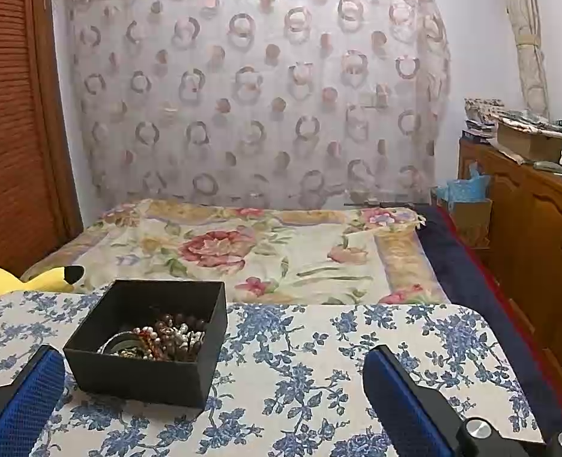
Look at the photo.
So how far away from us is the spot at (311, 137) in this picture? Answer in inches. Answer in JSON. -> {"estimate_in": 83.2}
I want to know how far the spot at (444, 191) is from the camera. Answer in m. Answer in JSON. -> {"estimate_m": 1.858}
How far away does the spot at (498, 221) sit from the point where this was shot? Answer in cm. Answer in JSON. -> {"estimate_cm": 165.4}
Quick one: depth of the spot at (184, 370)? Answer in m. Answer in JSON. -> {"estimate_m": 0.270}
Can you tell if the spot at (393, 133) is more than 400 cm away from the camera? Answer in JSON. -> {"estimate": false}
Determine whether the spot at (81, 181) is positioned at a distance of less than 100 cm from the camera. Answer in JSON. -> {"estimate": false}
